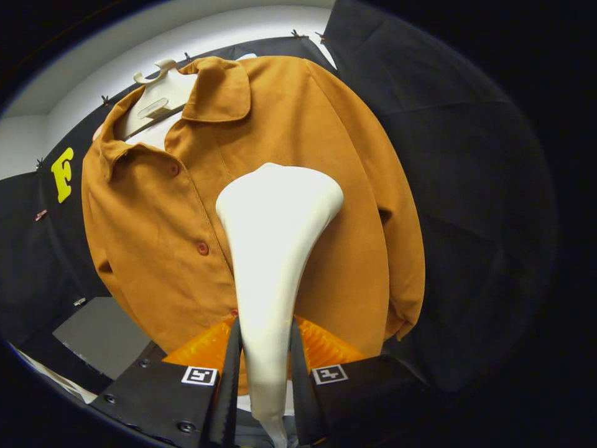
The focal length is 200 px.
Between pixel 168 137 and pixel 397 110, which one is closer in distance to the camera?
pixel 168 137

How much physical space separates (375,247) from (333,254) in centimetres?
4.5

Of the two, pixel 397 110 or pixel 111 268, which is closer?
pixel 111 268

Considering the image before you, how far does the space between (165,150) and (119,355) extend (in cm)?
40.4

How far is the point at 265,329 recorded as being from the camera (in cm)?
10.7

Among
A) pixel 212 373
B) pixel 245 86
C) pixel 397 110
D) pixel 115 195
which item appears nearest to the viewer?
pixel 212 373

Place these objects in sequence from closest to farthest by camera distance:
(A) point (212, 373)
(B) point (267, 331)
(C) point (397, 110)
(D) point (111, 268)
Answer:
(A) point (212, 373)
(B) point (267, 331)
(D) point (111, 268)
(C) point (397, 110)

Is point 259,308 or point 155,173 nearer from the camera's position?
point 259,308

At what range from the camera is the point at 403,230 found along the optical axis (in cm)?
19.9

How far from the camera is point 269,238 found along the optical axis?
0.129 meters

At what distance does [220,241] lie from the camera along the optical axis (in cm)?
19.0

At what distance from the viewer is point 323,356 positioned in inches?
3.20

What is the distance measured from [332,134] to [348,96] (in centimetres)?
6.4

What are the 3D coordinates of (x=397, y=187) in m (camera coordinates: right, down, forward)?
(0.102, -0.042, 0.187)

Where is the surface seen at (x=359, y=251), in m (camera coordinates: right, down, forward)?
(0.062, 0.031, 0.195)

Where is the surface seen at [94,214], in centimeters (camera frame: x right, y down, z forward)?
(-29.5, -2.2, 18.5)

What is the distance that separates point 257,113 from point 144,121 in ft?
0.516

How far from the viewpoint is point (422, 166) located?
0.479 meters

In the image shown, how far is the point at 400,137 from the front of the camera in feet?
1.587

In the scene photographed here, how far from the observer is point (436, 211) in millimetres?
505

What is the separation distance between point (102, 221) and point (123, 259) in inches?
2.84

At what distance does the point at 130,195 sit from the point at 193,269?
0.432ft

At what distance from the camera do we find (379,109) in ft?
1.532
